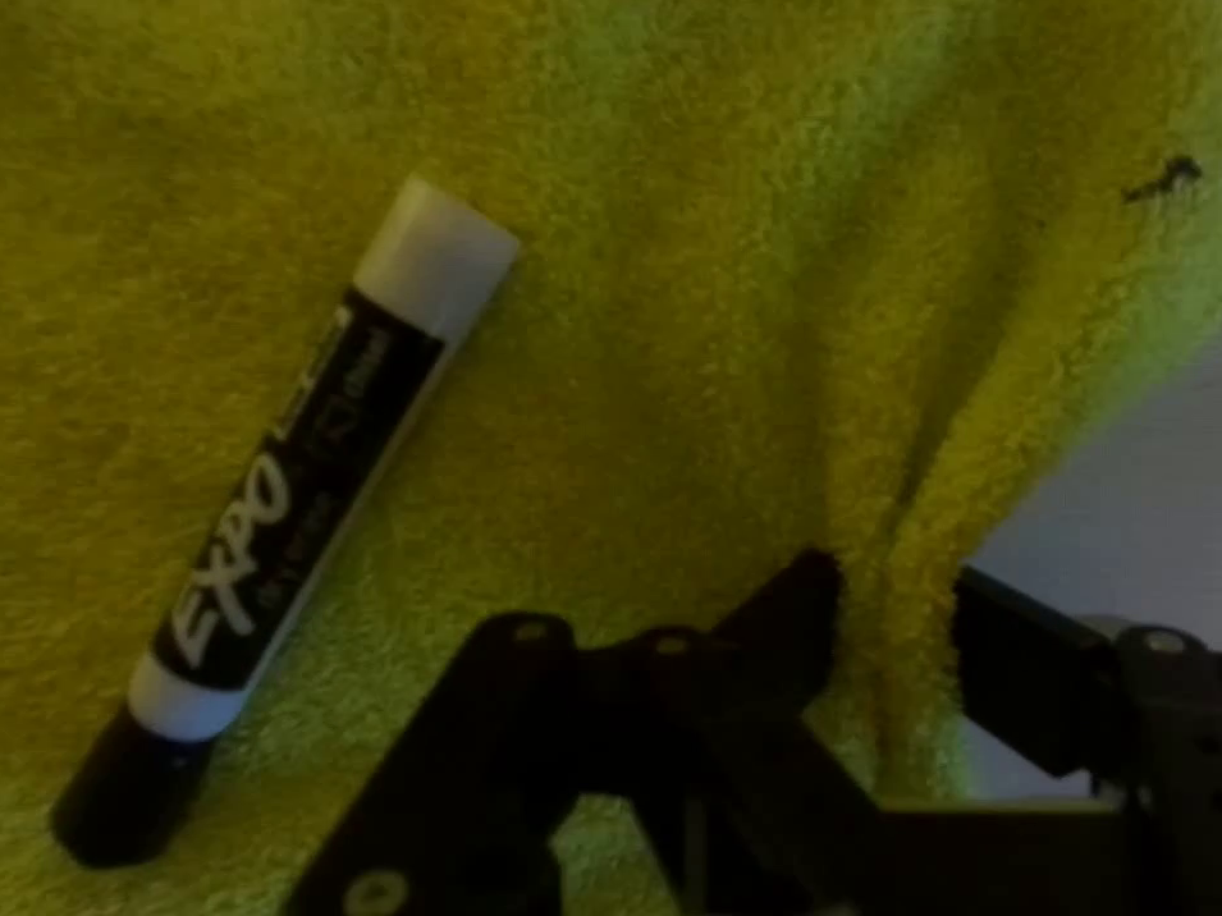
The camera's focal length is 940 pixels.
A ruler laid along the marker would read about 12.3 centimeters.
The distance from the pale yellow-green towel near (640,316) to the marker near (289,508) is 6.2 centimeters.
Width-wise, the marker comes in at 1.7 centimeters.
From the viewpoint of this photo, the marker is 14.4 centimeters away.
